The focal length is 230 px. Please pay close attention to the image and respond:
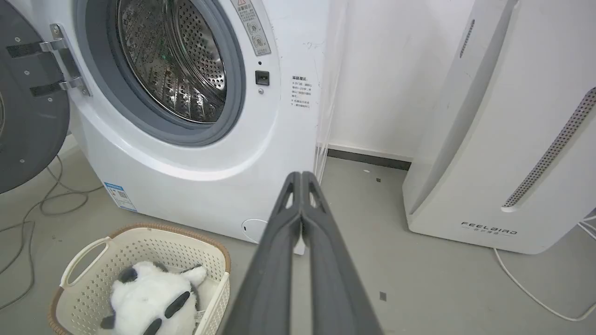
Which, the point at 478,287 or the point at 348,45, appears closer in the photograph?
the point at 478,287

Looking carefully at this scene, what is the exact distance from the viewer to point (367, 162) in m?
0.996

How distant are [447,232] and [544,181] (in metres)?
0.268

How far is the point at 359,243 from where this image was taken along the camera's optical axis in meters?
0.691

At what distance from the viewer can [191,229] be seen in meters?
0.695

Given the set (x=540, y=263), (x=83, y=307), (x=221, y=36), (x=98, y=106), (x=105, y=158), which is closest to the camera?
(x=221, y=36)

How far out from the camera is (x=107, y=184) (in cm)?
65.1

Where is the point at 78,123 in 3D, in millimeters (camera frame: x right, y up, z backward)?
(-516, 104, -522)

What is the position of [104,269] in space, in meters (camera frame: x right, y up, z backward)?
(-0.423, -0.226, -0.488)

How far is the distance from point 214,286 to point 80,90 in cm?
54.0

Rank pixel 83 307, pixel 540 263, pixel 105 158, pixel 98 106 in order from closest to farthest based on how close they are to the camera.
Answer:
pixel 83 307 → pixel 98 106 → pixel 105 158 → pixel 540 263

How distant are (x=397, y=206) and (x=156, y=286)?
2.436 ft

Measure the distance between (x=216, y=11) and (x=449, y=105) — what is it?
54.0cm

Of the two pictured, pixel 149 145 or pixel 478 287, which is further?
pixel 478 287

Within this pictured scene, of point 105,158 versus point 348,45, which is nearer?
point 105,158

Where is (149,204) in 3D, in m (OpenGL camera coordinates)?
(-0.431, -0.110, -0.662)

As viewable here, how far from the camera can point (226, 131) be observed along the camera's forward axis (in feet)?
1.495

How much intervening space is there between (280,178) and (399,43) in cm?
59.6

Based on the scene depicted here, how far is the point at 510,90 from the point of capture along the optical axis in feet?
1.328

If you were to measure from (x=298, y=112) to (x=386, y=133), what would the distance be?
24.95 inches

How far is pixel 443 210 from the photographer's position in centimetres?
61.6

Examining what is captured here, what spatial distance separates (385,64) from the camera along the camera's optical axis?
0.755m

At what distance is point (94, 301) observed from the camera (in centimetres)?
46.2
